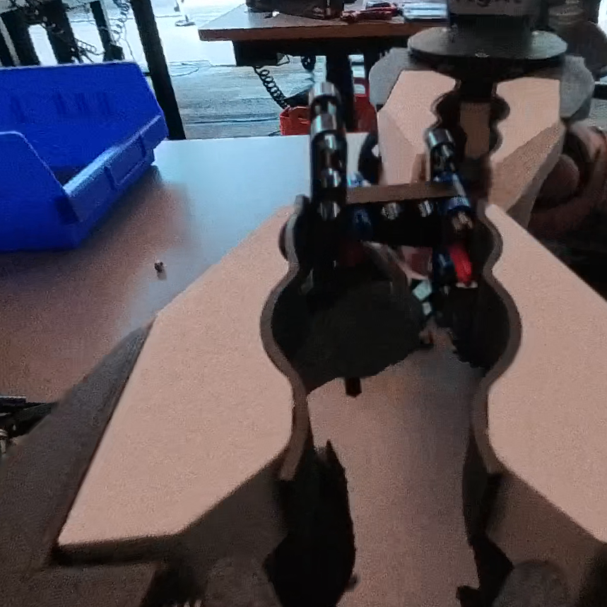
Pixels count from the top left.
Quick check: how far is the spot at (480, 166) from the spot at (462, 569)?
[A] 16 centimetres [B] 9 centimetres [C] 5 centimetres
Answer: [A] 16 centimetres
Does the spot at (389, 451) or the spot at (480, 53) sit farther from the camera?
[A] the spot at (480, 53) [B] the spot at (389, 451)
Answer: [B] the spot at (389, 451)
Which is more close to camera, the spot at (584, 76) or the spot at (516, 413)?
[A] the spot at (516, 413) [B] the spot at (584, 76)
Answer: [A] the spot at (516, 413)
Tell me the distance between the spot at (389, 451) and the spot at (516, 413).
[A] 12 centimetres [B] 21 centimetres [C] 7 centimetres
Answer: [B] 21 centimetres
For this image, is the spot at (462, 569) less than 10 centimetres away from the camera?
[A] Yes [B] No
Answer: [B] No
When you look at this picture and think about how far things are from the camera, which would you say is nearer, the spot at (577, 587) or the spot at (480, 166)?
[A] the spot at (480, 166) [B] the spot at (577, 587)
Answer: [B] the spot at (577, 587)
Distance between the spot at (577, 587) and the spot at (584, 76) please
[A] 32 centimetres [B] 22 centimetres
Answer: [B] 22 centimetres
